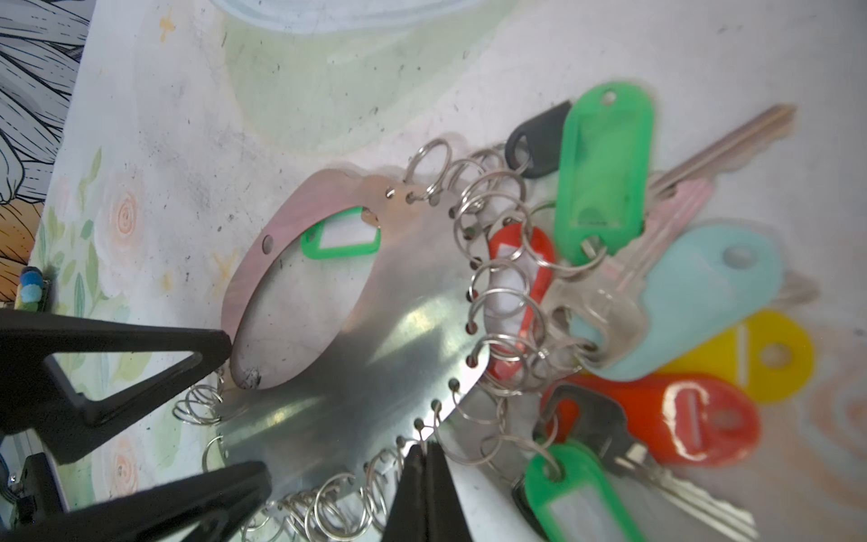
### distance from the green cover located at (609,121) to the silver key located at (600,426), in m?
0.082 meters

### Okay, and how long is the green cover located at (609,121), in m?
0.043 meters

